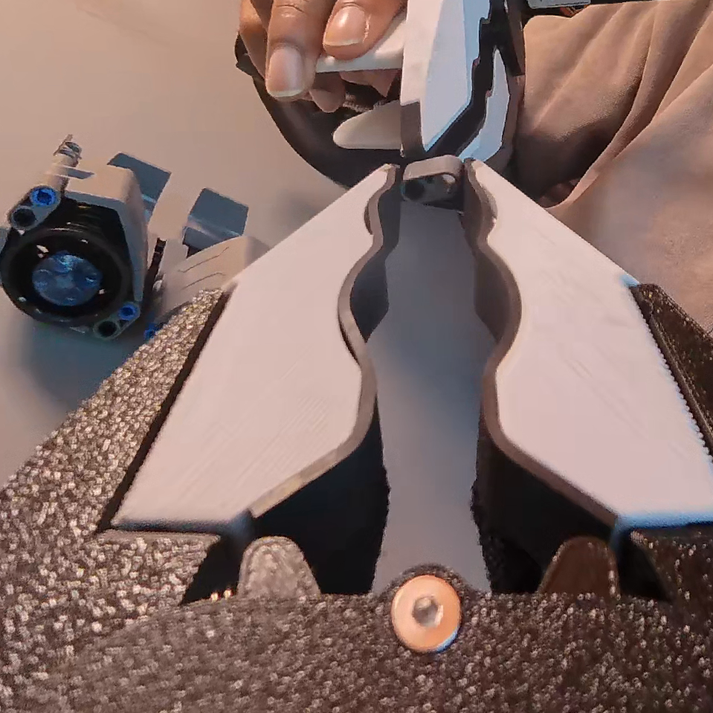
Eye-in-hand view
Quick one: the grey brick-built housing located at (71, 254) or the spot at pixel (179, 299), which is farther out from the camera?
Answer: The spot at pixel (179, 299).
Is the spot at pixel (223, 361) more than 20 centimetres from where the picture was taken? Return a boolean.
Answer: False
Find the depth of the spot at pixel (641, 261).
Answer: 26.9 centimetres.
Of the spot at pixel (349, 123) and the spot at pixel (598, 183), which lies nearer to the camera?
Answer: The spot at pixel (349, 123).
